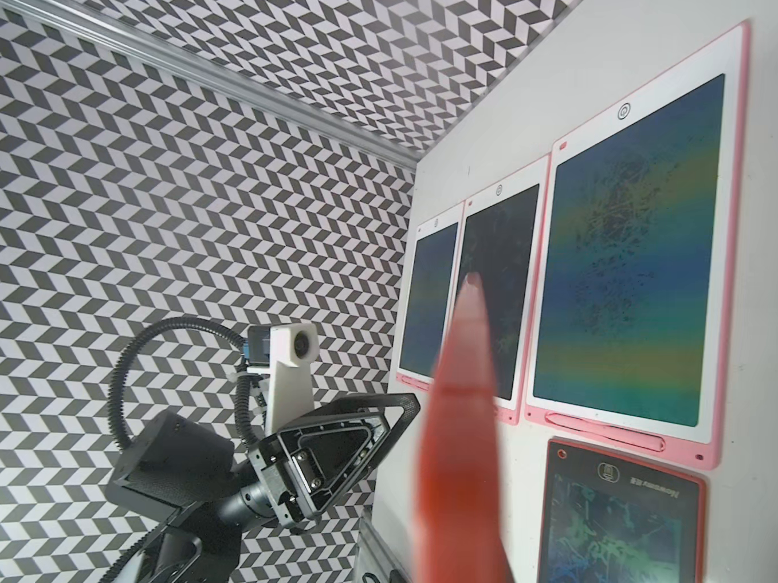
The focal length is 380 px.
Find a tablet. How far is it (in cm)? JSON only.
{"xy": [632, 308], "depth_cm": 27.9}
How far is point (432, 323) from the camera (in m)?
0.596
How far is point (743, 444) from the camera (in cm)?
21.1
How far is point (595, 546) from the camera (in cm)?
28.4
